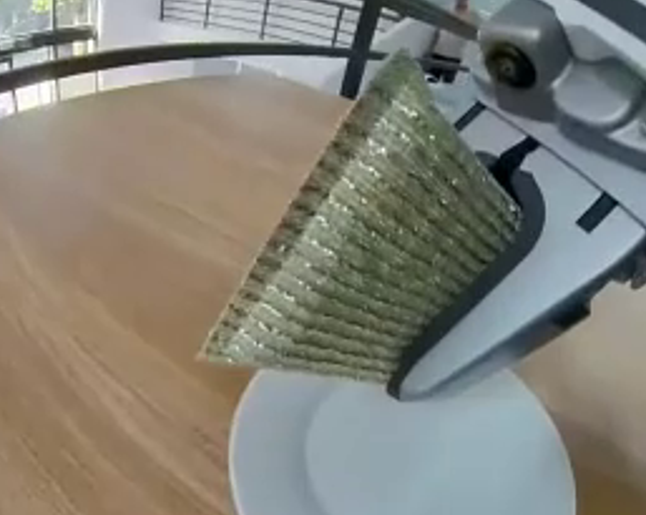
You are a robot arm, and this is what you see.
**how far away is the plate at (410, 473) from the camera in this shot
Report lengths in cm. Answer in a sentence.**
The distance from the camera to the plate at (410, 473) comes out to 16.1 centimetres.

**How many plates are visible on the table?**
One plate.

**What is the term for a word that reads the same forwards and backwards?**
Such a word is called a palindrome.

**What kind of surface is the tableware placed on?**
It is placed on a light brown tabletop with a wood grain appearance.

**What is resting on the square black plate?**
The plate is not square and black; it is round and white.

